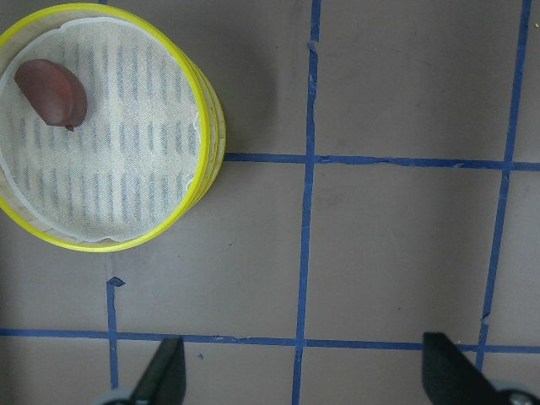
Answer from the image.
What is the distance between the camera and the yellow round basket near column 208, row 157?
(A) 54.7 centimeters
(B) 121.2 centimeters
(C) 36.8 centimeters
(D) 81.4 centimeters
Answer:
C
